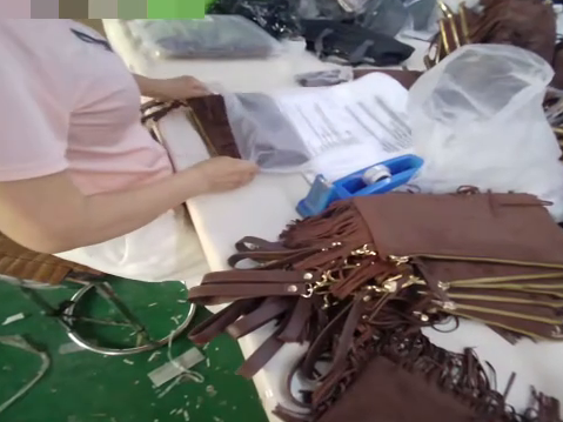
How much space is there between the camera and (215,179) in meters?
0.57

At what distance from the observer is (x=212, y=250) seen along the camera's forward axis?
548 millimetres

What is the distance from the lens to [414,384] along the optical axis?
38.5 cm

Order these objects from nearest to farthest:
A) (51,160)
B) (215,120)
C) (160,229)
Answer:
1. (51,160)
2. (160,229)
3. (215,120)

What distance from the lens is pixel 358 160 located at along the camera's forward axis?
714 mm

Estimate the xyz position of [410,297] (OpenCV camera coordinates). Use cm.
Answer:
(16.6, 14.9, 44.9)

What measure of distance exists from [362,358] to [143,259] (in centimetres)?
42.5

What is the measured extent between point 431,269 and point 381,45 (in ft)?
3.31

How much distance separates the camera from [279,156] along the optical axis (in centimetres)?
65.6

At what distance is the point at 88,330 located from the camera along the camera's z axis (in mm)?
1137

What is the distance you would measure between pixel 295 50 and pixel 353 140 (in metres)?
0.58

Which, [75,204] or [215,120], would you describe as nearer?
[75,204]

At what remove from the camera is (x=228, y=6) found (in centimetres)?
111.6

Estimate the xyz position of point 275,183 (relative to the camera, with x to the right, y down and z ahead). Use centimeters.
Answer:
(-0.8, -6.2, 65.6)

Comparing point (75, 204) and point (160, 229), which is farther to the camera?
point (160, 229)

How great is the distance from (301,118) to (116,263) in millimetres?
522

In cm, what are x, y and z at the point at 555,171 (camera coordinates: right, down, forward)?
(44.6, -8.5, 57.2)

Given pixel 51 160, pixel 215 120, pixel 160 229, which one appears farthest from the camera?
pixel 215 120

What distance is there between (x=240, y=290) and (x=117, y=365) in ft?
2.95

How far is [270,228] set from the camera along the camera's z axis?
569 millimetres

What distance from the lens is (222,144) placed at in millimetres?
703

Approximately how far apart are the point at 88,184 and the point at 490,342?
60.1cm
